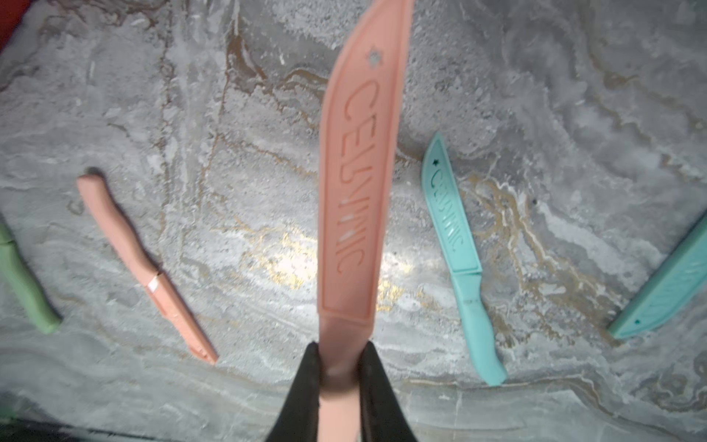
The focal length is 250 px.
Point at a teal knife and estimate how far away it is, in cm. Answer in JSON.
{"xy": [440, 190], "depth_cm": 15.0}
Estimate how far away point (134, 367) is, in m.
0.240
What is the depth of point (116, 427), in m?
0.272
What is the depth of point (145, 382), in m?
0.244
